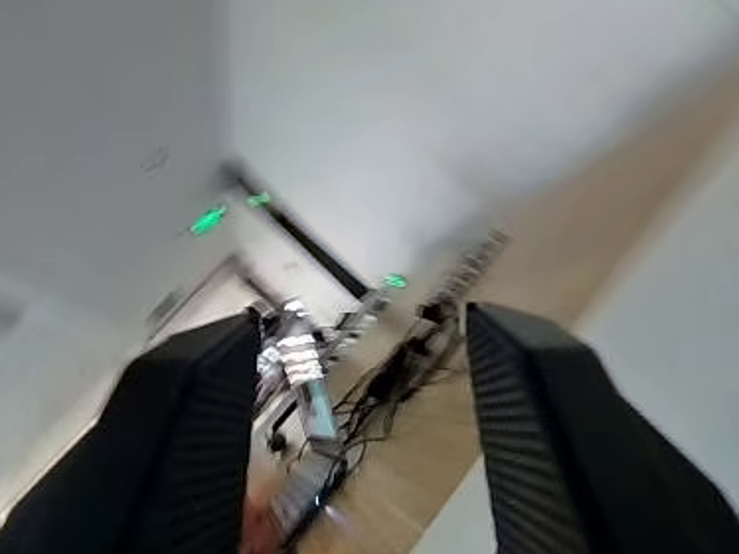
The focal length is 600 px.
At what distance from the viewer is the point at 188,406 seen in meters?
0.067

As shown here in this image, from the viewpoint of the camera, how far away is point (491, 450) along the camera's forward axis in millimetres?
86

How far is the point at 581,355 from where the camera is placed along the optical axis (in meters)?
0.077

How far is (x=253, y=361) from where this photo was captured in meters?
0.094

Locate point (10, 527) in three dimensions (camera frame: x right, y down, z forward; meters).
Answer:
(-0.035, 0.024, 0.055)

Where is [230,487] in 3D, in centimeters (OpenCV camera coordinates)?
(-1.9, 2.9, 7.9)

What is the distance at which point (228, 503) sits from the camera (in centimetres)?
7.8

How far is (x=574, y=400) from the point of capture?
0.070m

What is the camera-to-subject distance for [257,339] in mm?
95

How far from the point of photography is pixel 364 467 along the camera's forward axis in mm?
893

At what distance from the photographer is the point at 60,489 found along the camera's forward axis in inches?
2.24
